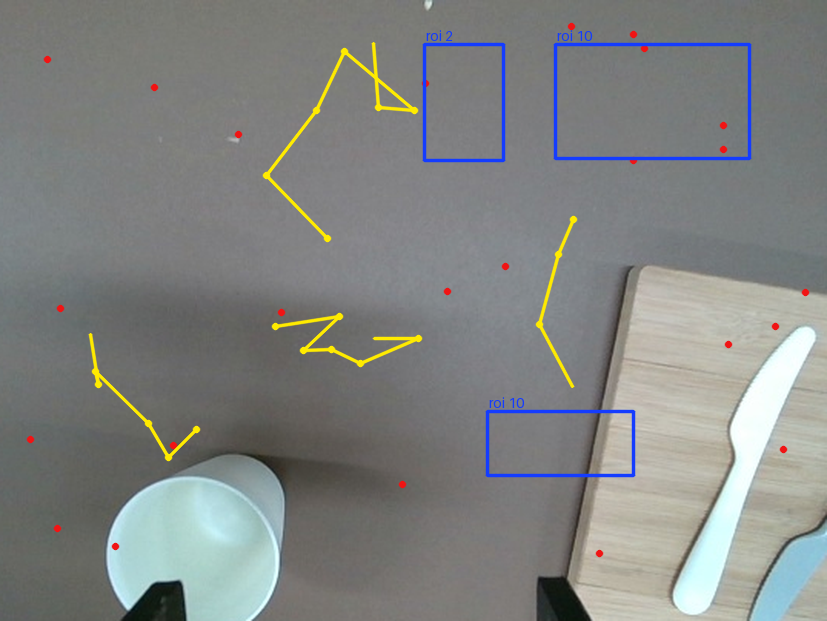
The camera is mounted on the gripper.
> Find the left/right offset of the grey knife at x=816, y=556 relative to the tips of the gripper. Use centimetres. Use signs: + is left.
-25.2
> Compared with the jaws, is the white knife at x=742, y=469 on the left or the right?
right
